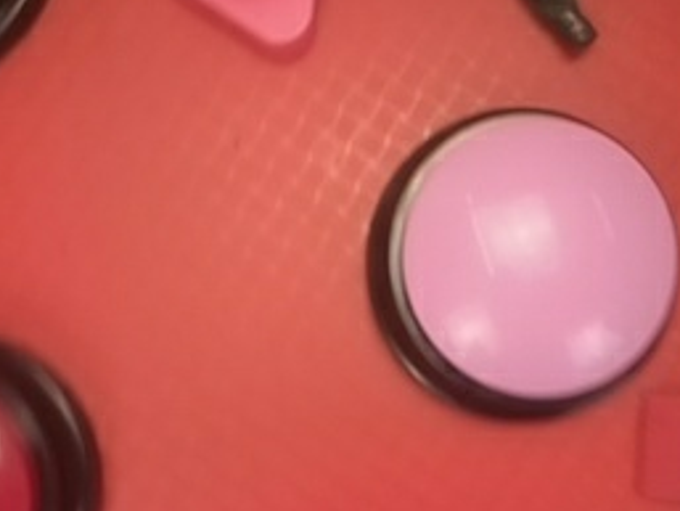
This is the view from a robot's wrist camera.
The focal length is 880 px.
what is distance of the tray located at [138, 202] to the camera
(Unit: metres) roughly 0.258 m
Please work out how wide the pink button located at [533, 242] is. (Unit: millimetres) roughly 77 mm
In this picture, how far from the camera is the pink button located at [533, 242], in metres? roughly 0.228 m
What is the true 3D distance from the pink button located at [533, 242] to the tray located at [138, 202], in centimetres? roughly 11.6 cm
